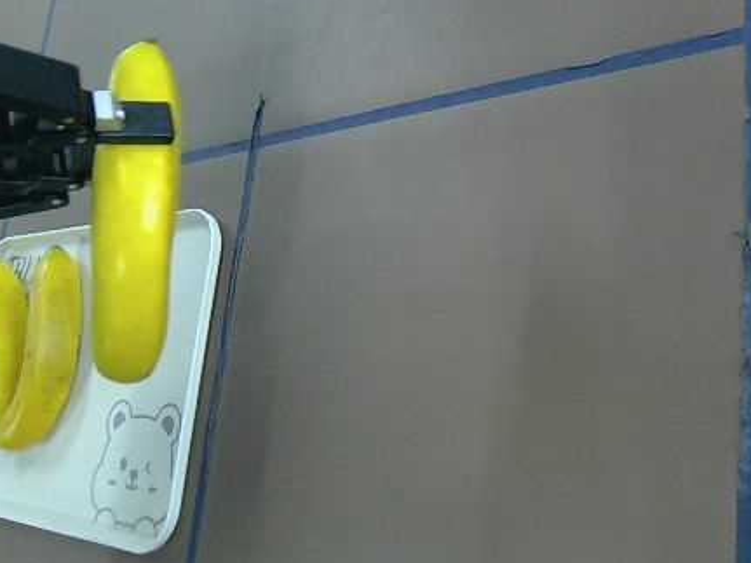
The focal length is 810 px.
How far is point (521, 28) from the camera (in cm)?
51.7
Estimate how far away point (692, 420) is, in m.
0.398
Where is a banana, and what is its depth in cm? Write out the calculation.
Position in the image: (53, 347)
Edge pixels: (17, 449), (73, 262)
Size in the image = √((73 - 17)² + (449 - 262)²) = 195 px
Real size ≈ 17.2 cm
Depth = focal length · real size / size in the image = 810 · 17.2 / 195 = 71.4 cm
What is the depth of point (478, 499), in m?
0.459
